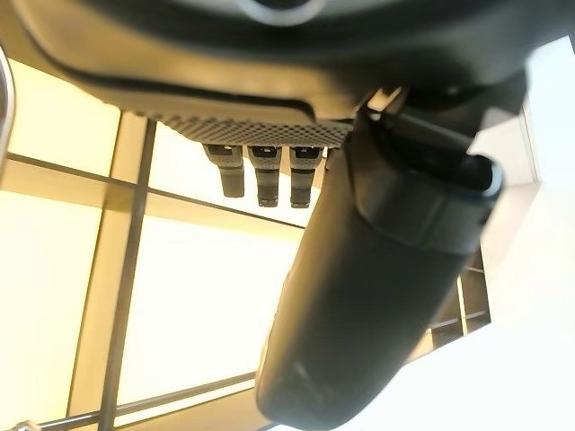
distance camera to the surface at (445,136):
5.1 centimeters
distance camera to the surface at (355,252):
5.6 centimeters
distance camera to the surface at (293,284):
7.1 centimeters
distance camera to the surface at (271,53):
4.2 centimeters
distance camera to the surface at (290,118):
6.0 centimeters
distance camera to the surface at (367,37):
3.9 centimeters
